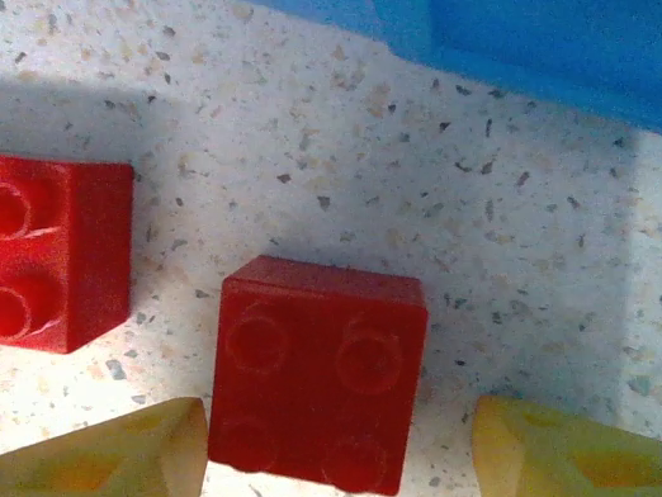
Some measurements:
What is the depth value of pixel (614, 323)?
around 3.5 in

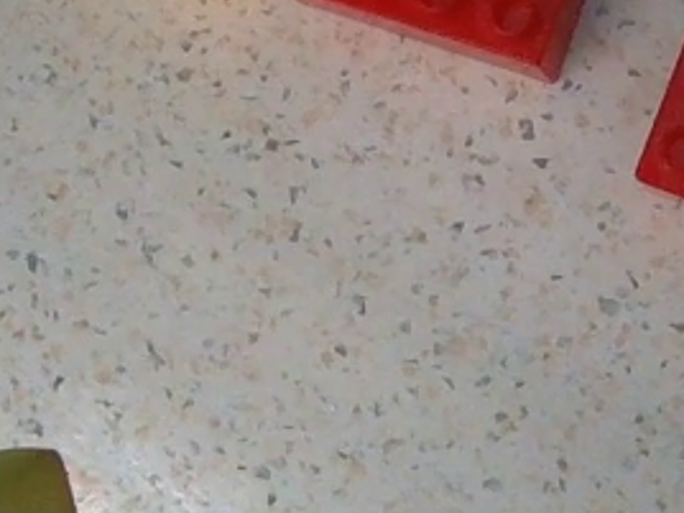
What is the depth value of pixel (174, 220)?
around 9.4 in

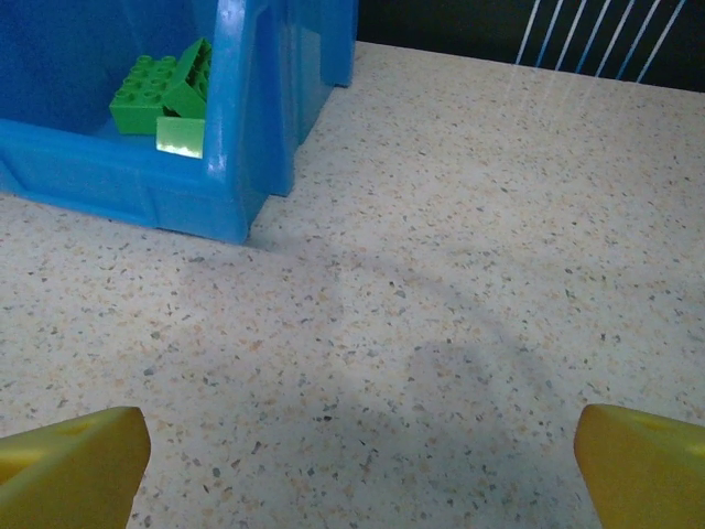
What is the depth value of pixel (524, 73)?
around 14.5 in

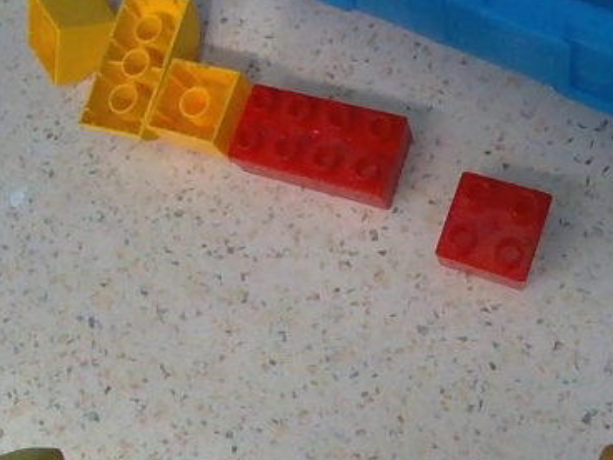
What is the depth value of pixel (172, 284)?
around 10.6 in

